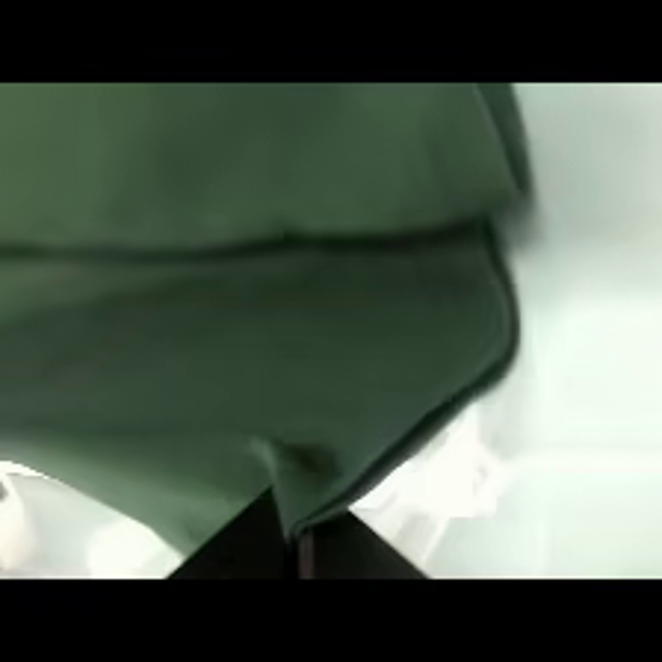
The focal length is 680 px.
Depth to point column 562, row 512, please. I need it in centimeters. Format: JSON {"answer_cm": 21.9}
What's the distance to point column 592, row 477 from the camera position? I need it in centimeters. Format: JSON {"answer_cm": 20.7}
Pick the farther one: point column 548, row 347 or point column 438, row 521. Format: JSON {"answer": "point column 438, row 521"}
